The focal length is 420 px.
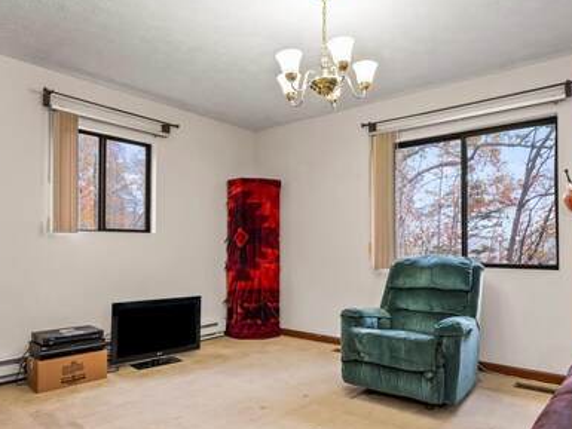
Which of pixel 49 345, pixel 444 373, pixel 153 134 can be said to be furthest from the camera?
pixel 153 134

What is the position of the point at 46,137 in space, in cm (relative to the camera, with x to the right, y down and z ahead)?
(-201, -63, 374)

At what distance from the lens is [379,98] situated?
4334 millimetres

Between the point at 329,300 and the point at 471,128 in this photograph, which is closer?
the point at 471,128

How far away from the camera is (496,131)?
3644 mm

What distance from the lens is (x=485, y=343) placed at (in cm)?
347

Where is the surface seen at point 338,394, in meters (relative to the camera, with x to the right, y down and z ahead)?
(0.38, 1.31, 2.91)

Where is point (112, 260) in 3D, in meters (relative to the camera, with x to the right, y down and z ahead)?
(-1.65, 0.46, 4.08)

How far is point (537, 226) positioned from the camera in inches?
133

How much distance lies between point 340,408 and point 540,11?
2871mm

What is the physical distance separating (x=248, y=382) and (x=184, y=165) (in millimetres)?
2553

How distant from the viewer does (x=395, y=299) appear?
3407 millimetres

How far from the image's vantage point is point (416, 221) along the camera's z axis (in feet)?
13.5

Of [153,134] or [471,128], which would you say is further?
[153,134]

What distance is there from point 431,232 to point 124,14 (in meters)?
3.07

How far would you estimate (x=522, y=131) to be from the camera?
352 cm

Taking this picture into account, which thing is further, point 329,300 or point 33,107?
point 329,300

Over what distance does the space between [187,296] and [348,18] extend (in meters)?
3.19

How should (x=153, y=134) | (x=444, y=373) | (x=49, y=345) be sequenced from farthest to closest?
1. (x=153, y=134)
2. (x=49, y=345)
3. (x=444, y=373)

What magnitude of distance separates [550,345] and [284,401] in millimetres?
2176

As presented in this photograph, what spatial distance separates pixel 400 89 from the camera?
161 inches

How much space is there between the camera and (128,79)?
399 cm

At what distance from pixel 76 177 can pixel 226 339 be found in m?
2.31
